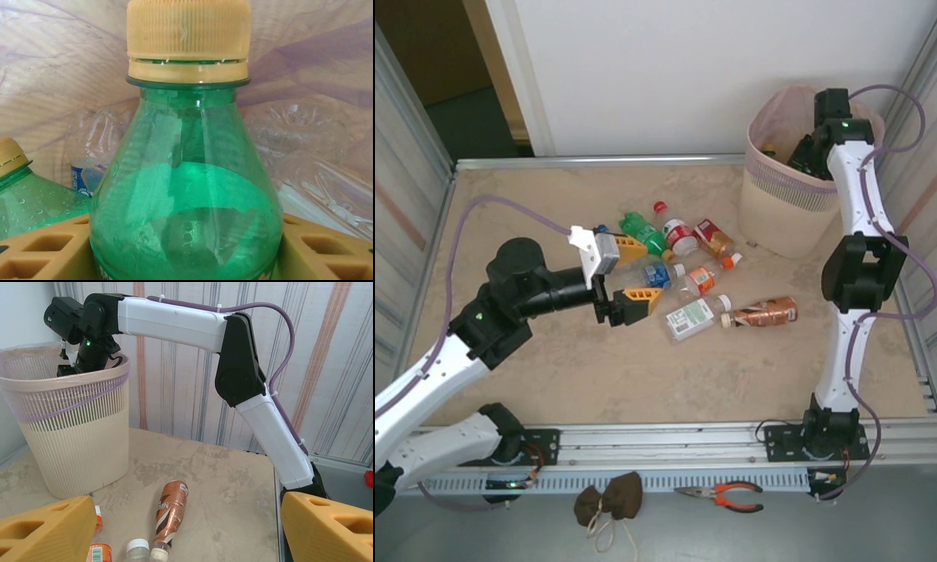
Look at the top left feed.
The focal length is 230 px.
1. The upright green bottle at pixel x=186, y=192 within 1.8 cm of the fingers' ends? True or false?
False
